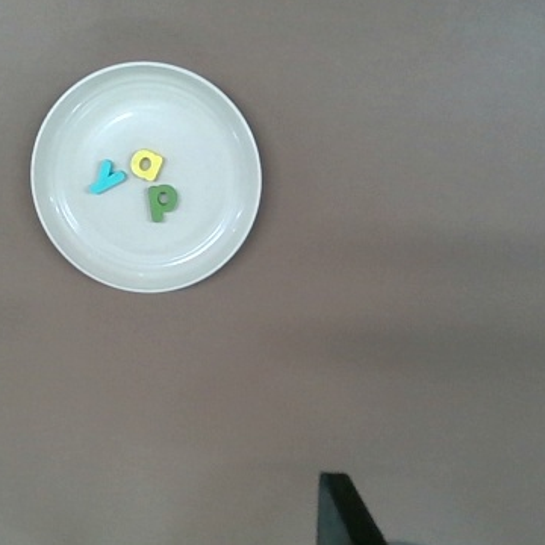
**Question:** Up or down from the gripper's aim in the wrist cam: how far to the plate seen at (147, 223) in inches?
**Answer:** up 2.4 inches

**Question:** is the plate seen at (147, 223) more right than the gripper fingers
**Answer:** nope

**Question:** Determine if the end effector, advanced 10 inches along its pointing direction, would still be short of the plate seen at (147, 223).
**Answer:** yep

